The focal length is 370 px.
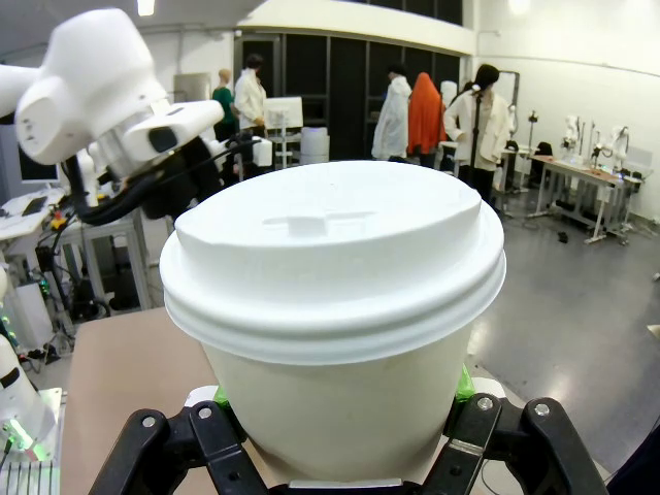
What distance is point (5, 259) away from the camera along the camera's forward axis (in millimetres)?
1657

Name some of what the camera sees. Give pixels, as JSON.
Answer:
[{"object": "tall white cup", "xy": [330, 268]}]

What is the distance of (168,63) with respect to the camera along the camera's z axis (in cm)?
497.4

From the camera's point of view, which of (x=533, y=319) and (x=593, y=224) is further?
(x=593, y=224)

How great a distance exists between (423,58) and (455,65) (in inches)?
32.52

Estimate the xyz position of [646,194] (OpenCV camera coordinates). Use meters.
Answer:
(5.057, -0.976, 4.428)

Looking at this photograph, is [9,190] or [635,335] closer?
[635,335]

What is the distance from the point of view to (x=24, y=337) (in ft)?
5.876

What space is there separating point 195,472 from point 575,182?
5.966 metres

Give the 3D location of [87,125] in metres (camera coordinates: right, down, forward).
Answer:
(-0.218, -0.117, 0.274)

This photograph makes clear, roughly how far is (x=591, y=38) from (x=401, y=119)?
13.577 ft

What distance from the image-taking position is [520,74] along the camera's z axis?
562.8 cm

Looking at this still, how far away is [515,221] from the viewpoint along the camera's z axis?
4283 mm

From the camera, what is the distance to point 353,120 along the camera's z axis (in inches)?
251.01

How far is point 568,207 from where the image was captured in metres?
4.392

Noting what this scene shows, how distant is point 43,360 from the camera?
1.867 meters

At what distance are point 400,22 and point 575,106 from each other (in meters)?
3.403

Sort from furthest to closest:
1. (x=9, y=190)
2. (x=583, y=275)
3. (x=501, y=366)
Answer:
1. (x=9, y=190)
2. (x=583, y=275)
3. (x=501, y=366)
